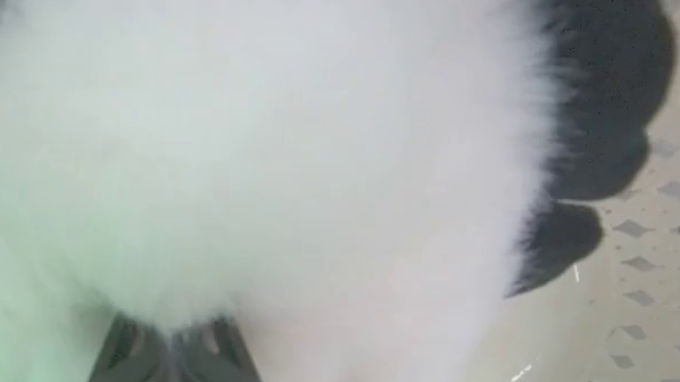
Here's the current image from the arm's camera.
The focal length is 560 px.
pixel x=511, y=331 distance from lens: 20.6 cm
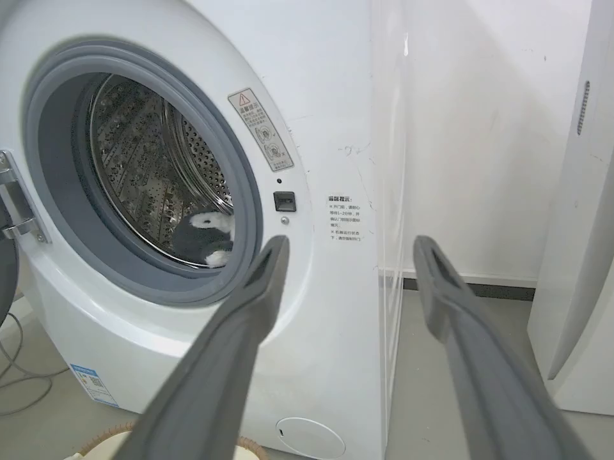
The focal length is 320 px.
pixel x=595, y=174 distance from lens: 39.3 cm
